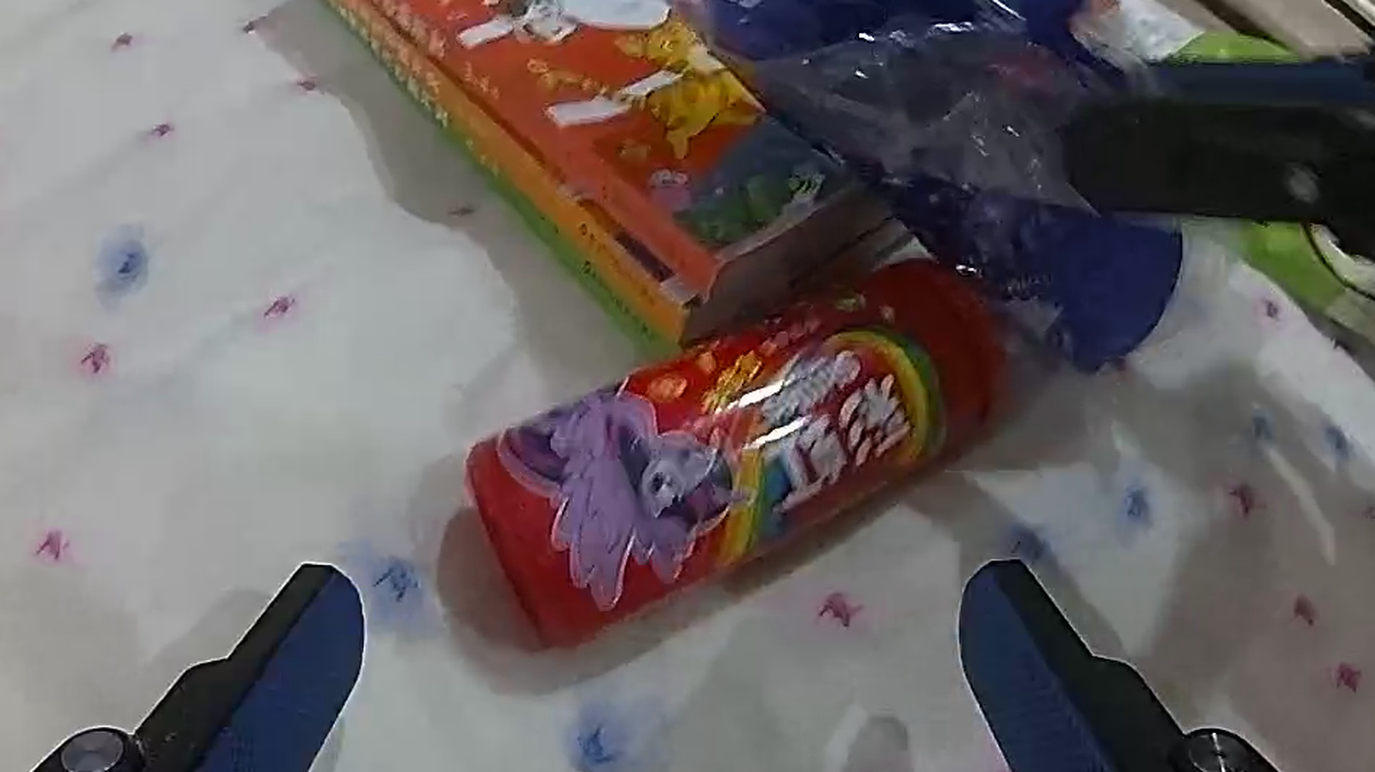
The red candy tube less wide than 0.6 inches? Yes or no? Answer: No.
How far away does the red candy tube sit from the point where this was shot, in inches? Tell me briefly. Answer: The red candy tube appears at a camera distance of 5.1 inches.
